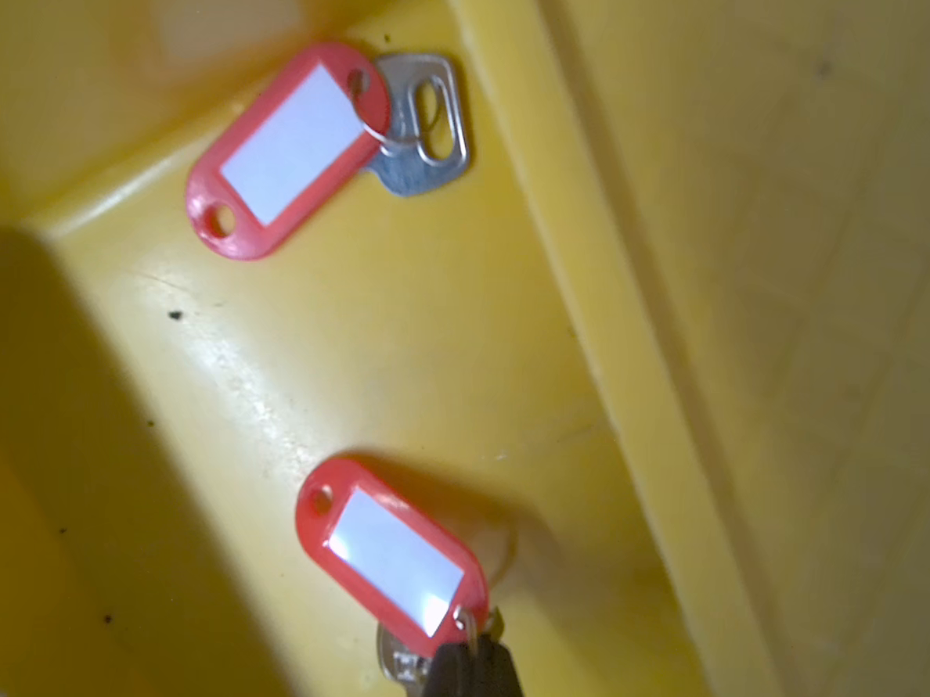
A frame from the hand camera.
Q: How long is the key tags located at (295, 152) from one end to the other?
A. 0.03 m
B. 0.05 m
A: B
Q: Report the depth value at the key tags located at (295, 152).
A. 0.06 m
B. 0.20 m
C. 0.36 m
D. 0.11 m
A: D
